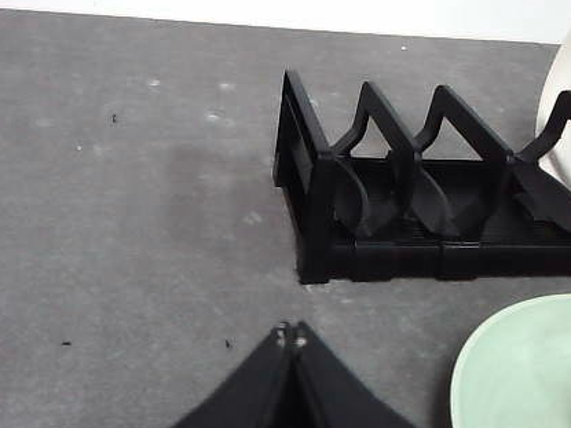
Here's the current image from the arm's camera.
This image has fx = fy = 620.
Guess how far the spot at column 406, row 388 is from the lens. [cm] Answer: 28.6 cm
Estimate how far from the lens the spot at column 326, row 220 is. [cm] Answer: 33.3 cm
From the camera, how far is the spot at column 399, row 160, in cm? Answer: 34.7 cm
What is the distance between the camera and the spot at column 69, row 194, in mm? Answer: 391 mm
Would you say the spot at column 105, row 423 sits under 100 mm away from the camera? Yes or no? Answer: no
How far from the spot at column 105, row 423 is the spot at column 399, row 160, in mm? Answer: 201 mm
